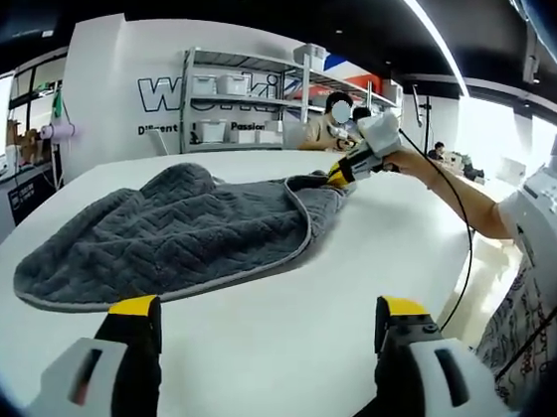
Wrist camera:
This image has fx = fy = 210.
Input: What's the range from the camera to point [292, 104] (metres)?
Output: 2.60 m
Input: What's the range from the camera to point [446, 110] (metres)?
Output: 3.77 m
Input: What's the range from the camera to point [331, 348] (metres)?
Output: 0.12 m
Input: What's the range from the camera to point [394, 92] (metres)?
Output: 3.88 m
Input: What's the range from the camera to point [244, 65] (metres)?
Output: 2.58 m
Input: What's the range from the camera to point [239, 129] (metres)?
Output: 3.14 m
